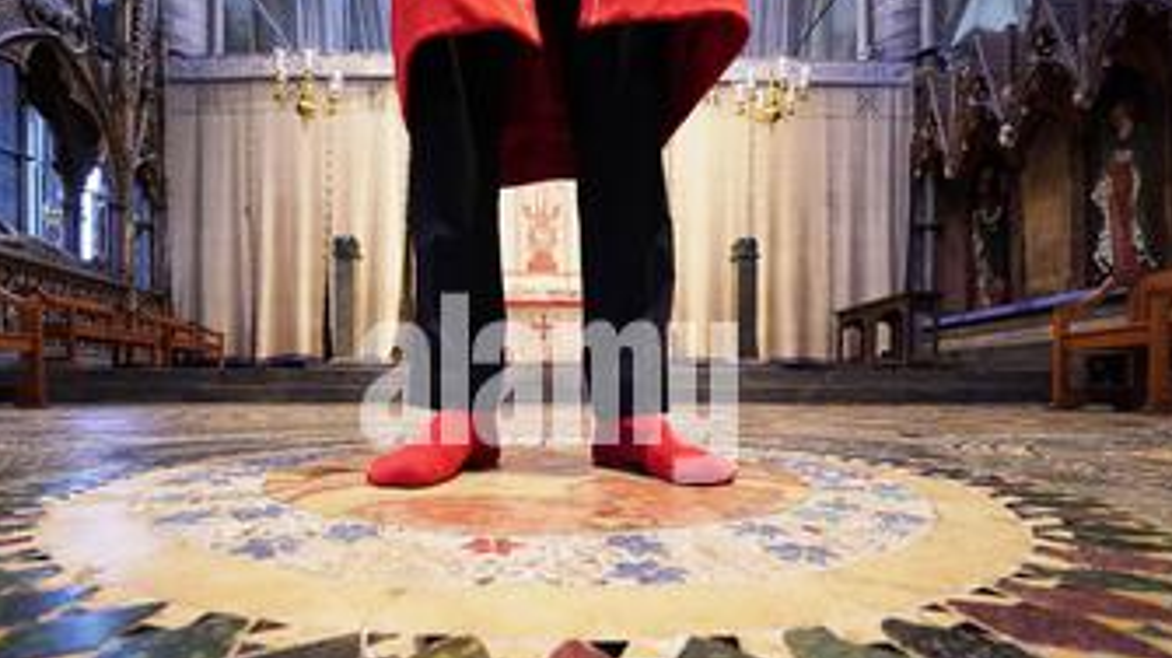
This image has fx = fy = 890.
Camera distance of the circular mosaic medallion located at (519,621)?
501 millimeters.
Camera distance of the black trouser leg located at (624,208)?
1070 millimeters.
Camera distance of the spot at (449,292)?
1074 millimeters.
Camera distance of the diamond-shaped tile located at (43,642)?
479 millimeters.
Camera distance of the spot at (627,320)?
1086 millimeters.
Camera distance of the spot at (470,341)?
1079 millimeters.
